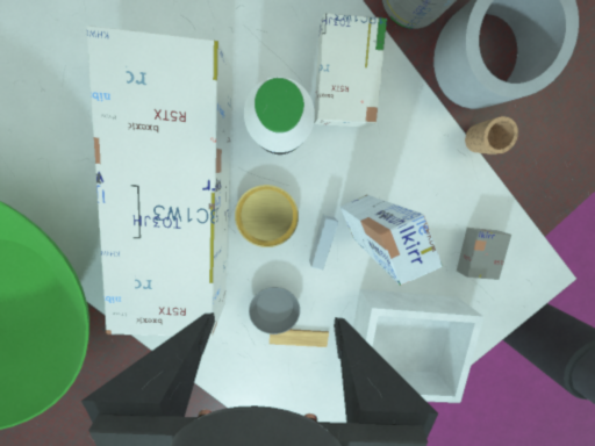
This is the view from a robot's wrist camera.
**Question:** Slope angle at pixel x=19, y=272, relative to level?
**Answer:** 0°.

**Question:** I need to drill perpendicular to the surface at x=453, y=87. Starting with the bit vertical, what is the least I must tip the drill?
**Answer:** 90°.

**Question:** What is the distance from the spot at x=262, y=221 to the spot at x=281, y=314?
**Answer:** 11.2 centimetres.

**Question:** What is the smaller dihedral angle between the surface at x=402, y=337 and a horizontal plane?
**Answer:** 0°.

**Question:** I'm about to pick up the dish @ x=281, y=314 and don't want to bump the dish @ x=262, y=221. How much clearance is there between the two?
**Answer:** 4.4 centimetres.

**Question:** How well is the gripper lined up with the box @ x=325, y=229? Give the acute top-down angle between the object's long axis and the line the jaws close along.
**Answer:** 77°.

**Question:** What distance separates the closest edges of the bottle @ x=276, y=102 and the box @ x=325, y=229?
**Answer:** 7.4 centimetres.

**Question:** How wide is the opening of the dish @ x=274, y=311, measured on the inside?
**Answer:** 5.5 centimetres.

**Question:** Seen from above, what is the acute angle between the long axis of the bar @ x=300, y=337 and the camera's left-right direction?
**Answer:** 6°.

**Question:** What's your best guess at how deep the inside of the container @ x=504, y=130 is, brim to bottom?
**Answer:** 2.4 centimetres.

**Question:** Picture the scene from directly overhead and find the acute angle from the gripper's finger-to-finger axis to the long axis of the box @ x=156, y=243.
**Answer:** 88°.

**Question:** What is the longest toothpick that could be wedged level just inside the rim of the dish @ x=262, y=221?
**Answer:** 6.3 centimetres.

